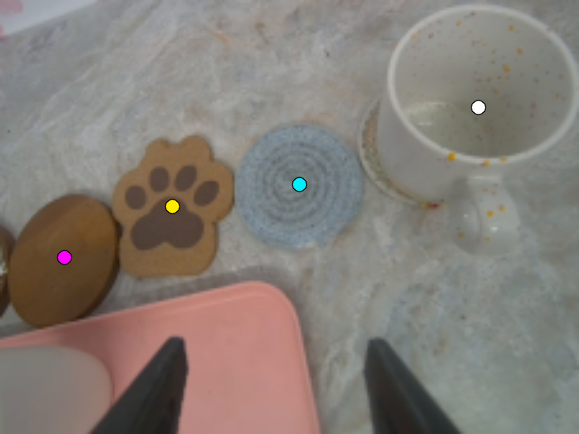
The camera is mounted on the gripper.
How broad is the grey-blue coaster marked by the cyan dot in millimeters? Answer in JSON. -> {"result_mm": 105}
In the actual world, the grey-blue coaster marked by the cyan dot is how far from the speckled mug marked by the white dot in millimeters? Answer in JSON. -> {"result_mm": 145}
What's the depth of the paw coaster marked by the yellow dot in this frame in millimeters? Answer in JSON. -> {"result_mm": 283}
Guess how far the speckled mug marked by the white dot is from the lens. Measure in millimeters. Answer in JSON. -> {"result_mm": 234}
